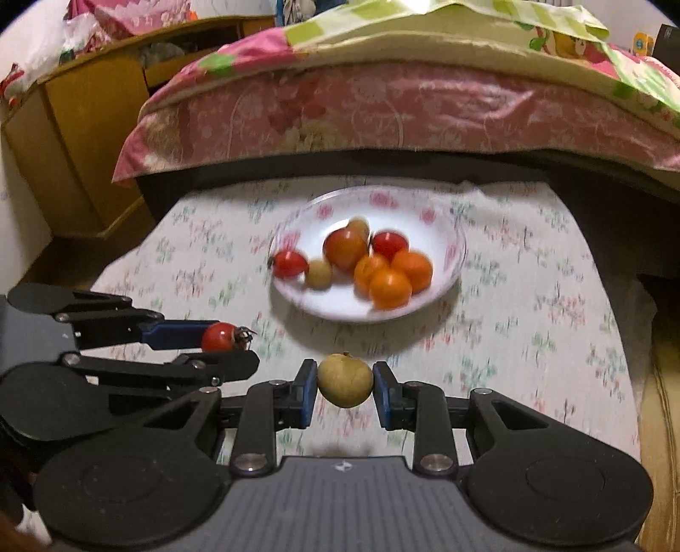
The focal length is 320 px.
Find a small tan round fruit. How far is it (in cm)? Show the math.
Position in the image: (345, 381)
Edge pixels: (317, 366), (369, 394)
Span in pixels = sqrt((369 - 317)^2 + (394 - 366)^2) = 59 px
Real span ≈ 2.6 cm
Distance from the camera = focal length * real span / span in pixels = 320 * 2.6 / 59 = 14.1 cm
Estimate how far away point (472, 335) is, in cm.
23.8
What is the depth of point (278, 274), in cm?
26.0
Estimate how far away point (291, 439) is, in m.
0.204
